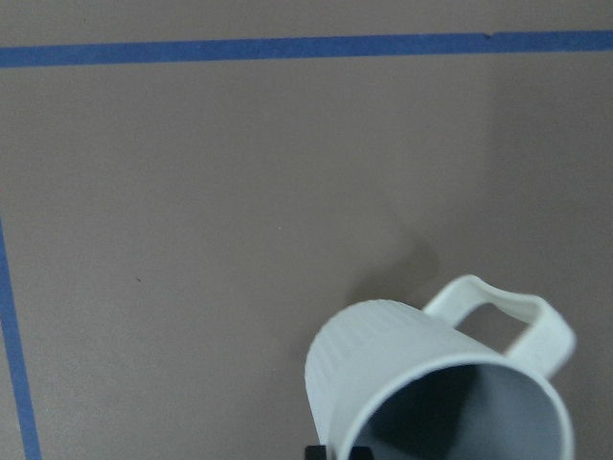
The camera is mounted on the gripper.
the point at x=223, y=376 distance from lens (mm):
261
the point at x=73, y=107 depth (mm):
230
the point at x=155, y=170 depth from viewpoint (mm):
237
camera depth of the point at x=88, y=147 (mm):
234
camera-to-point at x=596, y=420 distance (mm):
265
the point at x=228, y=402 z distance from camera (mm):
265
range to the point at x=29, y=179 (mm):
238
